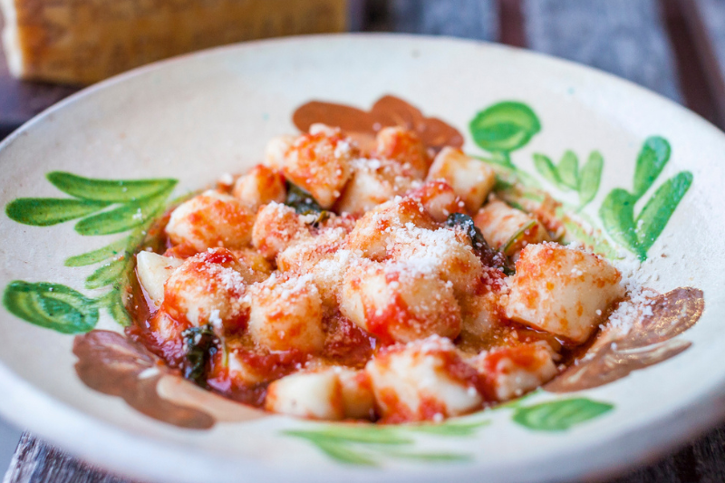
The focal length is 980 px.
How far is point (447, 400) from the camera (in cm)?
26.3
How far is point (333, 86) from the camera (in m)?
0.420
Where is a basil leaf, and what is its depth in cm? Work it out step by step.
Pixel: (198, 352)
Endpoints: (197, 384), (202, 325)
Size in the image = √((202 − 197)² + (384 − 325)²) = 59 px
Physical size ≈ 1.7 cm
Depth = focal length × physical size ÷ size in the image = 980 × 1.7 ÷ 59 = 28.2 cm
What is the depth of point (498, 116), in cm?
40.5
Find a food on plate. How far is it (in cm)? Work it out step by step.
Pixel: (369, 284)
Endpoints: (137, 276), (623, 294)
Size in the image = √((623 − 137)² + (294 − 276)²) = 486 px
Physical size ≈ 14.9 cm
Depth = focal length × physical size ÷ size in the image = 980 × 14.9 ÷ 486 = 30.0 cm
